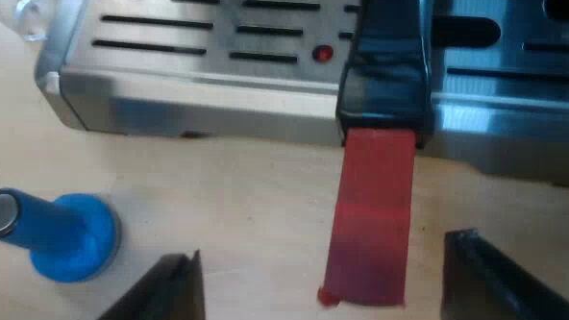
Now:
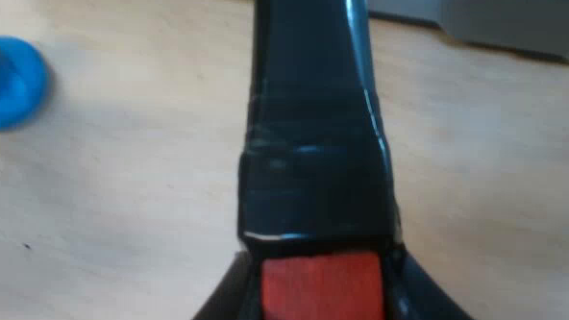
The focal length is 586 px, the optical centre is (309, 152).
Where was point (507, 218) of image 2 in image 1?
out of view
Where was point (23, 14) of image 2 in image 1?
[92, 169]
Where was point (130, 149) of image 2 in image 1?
hidden
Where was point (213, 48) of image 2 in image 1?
[261, 190]
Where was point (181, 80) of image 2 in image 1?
[232, 222]
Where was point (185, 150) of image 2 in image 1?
[240, 291]
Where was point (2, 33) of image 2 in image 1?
[75, 187]
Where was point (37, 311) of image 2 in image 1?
out of view
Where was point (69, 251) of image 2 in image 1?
out of view
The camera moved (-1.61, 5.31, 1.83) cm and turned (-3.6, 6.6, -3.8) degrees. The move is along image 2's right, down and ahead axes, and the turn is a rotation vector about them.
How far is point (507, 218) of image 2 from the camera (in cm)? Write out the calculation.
Match in image 1: out of view, so can't triangulate
Estimated depth ≈ 28.6 cm
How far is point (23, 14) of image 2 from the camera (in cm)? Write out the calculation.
Match in image 1: (92, 169)
Lens distortion: small
Without the rotation = (92, 169) rotated by (3.6, -6.6, 3.8) degrees = (12, 115)
Parallax in y = 115 - 14 = 101 px
Pixels from centre = 115 - 152 = -37 px
Depth = (focal length * move down - pixels from centre * move ahead) / parallax = (586 * 5.31 - (-37) * 1.83) / 101 = (3111.66 - (-67.71)) / 101 = 3179.37 / 101 = 31.5 cm
